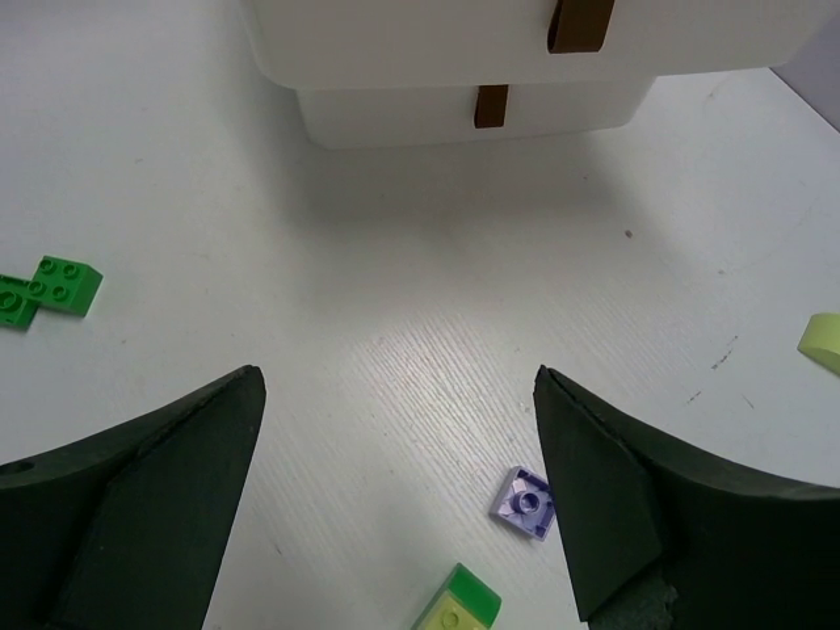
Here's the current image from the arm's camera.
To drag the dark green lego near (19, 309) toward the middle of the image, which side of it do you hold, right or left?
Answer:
right
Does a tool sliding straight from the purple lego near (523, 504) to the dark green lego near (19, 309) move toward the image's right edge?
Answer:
no
